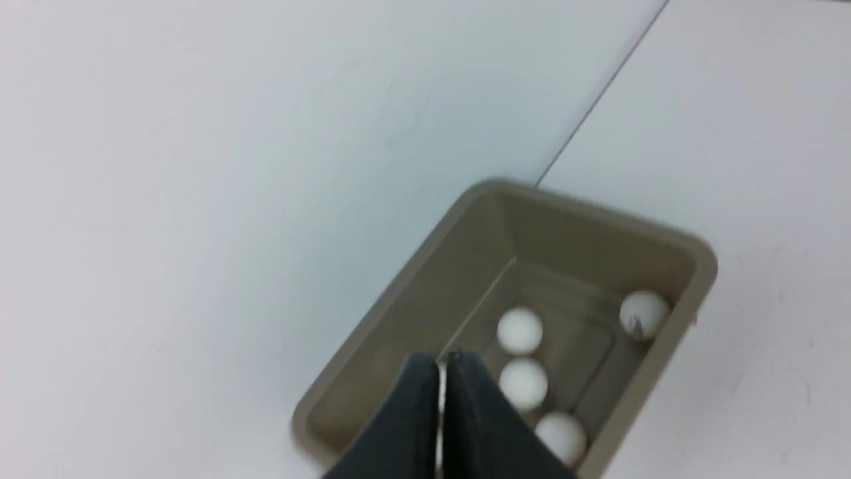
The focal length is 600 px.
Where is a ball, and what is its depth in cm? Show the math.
Location: (521, 326)
Endpoints: (519, 307), (519, 355)
Size in the image = 355 - 307 = 48 px
Physical size ≈ 4.2 cm
Distance from the camera = focal length × physical size / size in the image = 600 × 4.2 / 48 = 52.5 cm
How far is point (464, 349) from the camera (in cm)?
56.1
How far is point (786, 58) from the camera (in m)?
0.649
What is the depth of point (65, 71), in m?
0.271
